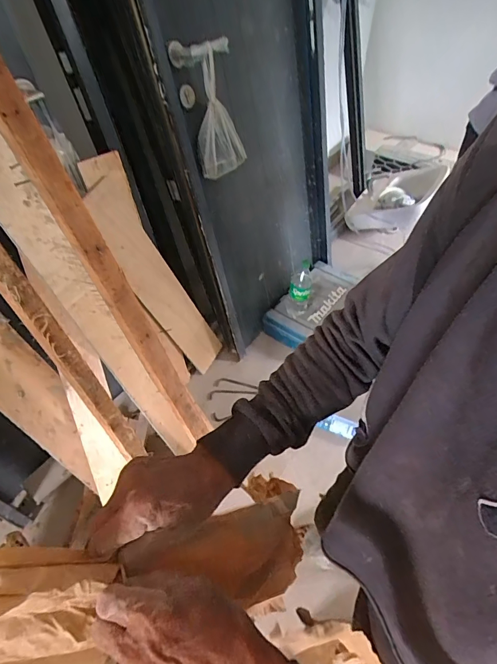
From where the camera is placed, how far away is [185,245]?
132.0 centimetres

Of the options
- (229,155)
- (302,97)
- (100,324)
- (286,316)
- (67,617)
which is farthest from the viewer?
(286,316)

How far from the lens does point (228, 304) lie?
53.19 inches

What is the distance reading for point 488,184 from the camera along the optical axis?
23.8cm

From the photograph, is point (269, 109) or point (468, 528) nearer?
point (468, 528)

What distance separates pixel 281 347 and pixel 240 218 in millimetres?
533

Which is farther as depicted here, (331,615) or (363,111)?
(363,111)

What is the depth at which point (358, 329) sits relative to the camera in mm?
394

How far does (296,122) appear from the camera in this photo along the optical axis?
1248mm

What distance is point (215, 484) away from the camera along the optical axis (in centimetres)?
34.8

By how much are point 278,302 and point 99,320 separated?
843mm

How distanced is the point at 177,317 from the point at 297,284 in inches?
18.25

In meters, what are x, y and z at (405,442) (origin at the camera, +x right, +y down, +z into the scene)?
(0.120, 0.085, 0.293)

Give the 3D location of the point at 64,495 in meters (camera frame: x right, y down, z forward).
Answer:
(-0.570, 0.507, 1.189)

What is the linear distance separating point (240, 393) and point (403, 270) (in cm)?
111.4

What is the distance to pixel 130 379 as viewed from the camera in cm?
101.7

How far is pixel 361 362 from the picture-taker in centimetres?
40.4

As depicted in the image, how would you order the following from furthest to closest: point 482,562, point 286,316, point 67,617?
point 286,316 > point 67,617 > point 482,562

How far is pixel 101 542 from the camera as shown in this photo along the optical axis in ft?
0.987

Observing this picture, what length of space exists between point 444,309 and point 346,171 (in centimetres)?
192.8

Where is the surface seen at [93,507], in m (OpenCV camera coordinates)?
(-0.445, 0.502, 1.101)

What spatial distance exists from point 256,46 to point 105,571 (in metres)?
1.057
